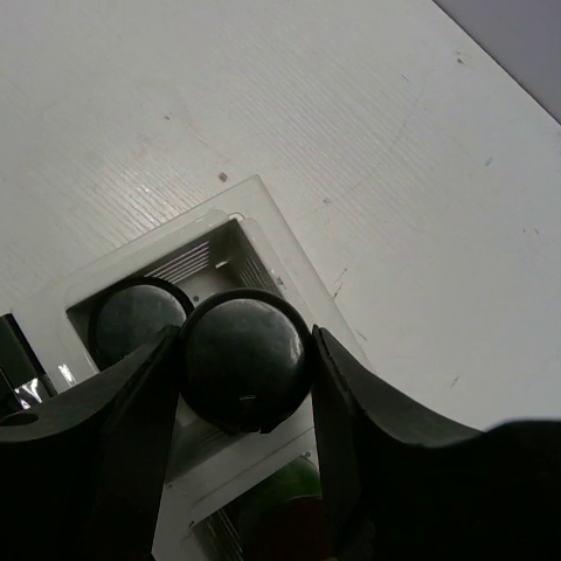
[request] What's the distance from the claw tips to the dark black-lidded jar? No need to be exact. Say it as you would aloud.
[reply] Two centimetres.
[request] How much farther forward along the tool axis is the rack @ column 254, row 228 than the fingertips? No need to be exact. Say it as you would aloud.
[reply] Five centimetres.
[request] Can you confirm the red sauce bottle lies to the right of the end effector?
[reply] Yes.
